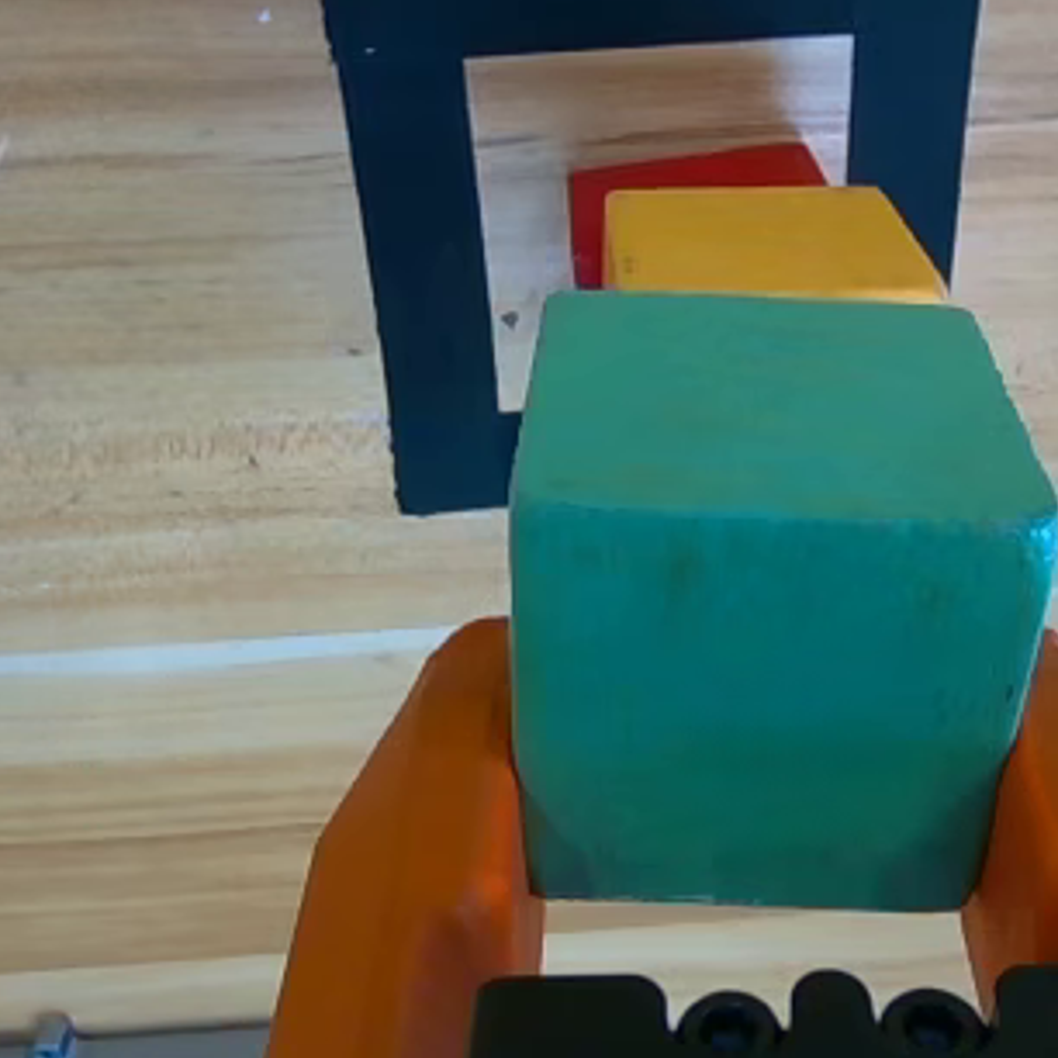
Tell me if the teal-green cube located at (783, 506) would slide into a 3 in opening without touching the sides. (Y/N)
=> Y
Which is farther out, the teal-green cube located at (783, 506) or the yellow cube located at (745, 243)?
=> The farther one is the yellow cube.
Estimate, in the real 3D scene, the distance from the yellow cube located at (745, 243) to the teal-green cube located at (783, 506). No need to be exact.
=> It's about 8 cm.
